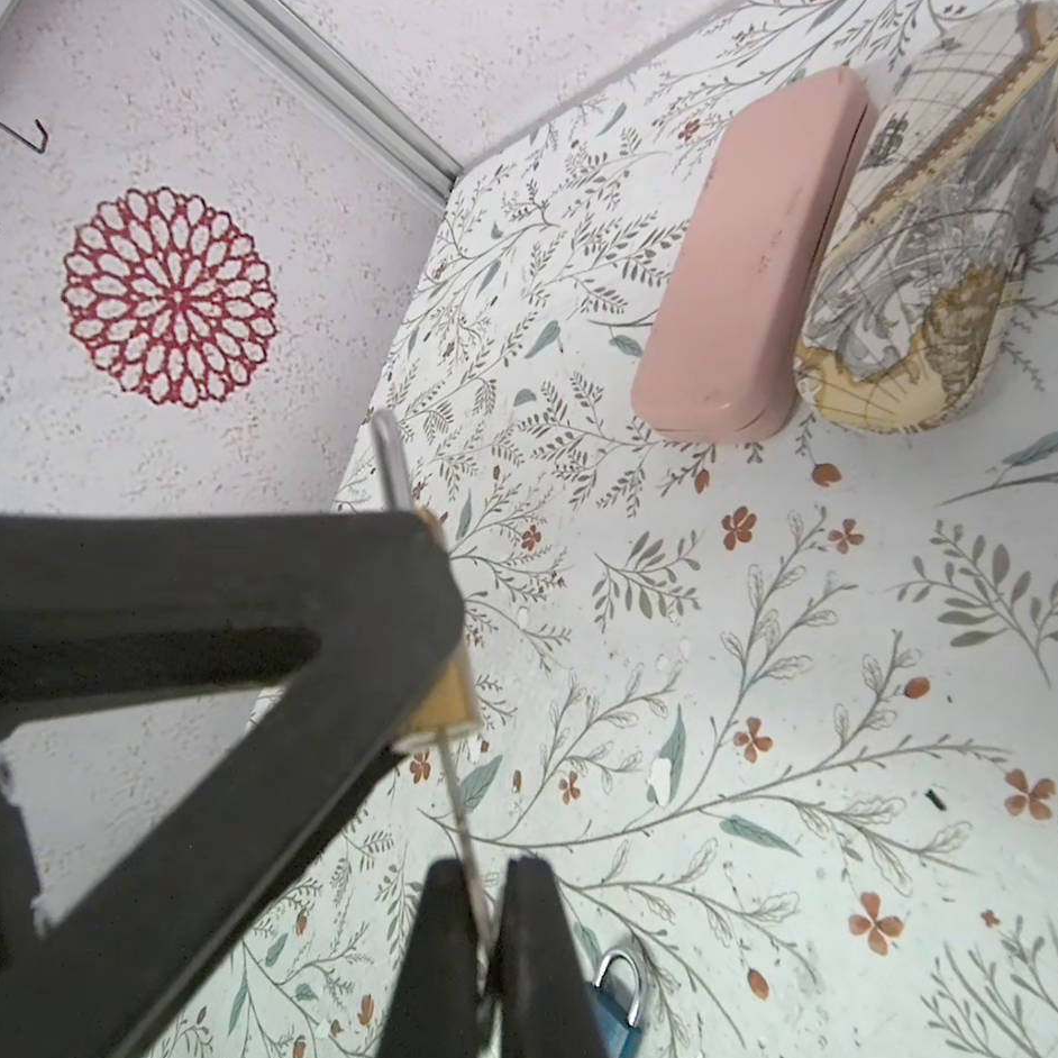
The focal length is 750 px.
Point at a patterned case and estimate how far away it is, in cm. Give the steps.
Pixel: (938, 221)
Edge pixels: (869, 429), (1009, 8)
Size in pixels = √((1009 - 869)² + (429 - 8)²) = 444 px
True size ≈ 15.7 cm
Distance from the camera = focal length · true size / size in pixels = 750 · 15.7 / 444 = 26.5 cm
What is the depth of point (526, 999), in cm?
7.0
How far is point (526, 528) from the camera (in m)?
0.416
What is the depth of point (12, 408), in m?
0.561
